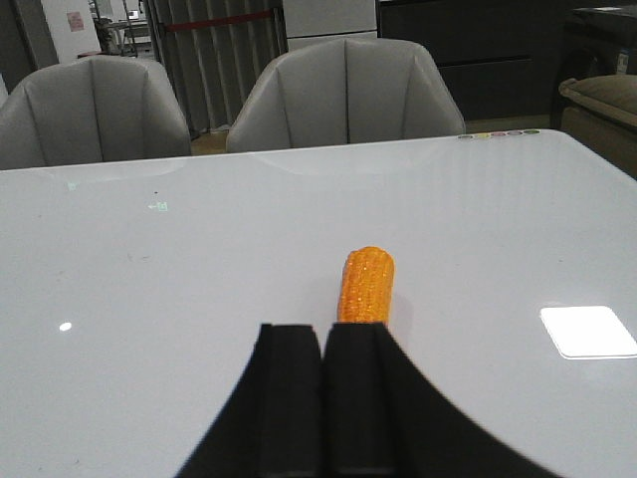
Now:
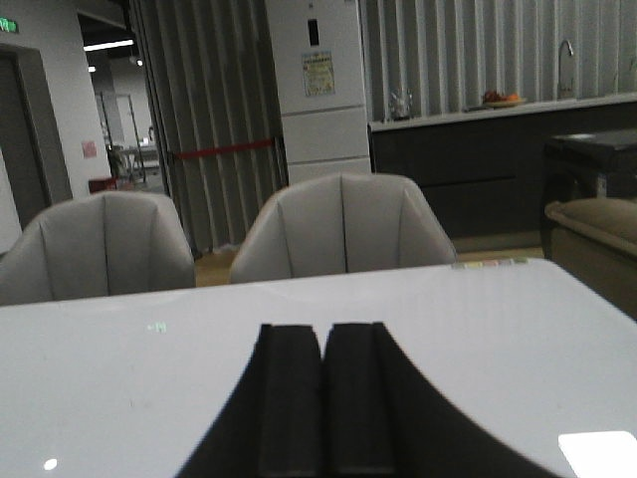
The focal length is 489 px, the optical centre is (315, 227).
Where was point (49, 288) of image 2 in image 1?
[41, 154]
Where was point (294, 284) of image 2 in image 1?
[293, 153]
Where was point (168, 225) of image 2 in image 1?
[160, 92]
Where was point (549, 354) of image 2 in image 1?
[554, 218]
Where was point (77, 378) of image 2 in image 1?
[73, 236]
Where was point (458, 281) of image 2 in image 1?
[464, 151]
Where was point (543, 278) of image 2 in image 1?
[554, 148]
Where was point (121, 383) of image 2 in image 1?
[119, 241]
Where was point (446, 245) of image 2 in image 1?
[455, 116]
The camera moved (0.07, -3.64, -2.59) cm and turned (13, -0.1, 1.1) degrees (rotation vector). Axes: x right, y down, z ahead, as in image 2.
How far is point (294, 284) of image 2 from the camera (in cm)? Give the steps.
Same point in image 1: (293, 153)
Lens distortion: small
Corrected for the turn = (293, 153) rotated by (-13, 0.1, -1.1) degrees = (294, 265)
Shift in y = 265 - 284 = -19 px
Pixels from centre = 265 - 227 = 38 px
Depth = (focal length · move down - pixels from centre · move ahead) / shift = (489 · (-3.64) - 38 · (-2.59)) / (-19) = (-1779.96 - (-98.42)) / (-19) = -1681.54 / (-19) = 88.5 cm
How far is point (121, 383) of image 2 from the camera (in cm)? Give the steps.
Same point in image 1: (119, 241)
Lens distortion: small
Corrected for the turn = (119, 241) rotated by (-13, 0.1, -1.1) degrees = (115, 359)
Shift in y = 359 - 383 = -24 px
Pixels from centre = 359 - 227 = 132 px
Depth = (focal length · move down - pixels from centre · move ahead) / shift = (489 · (-3.64) - 132 · (-2.59)) / (-24) = (-1779.96 - (-341.88)) / (-24) = -1438.08 / (-24) = 59.9 cm
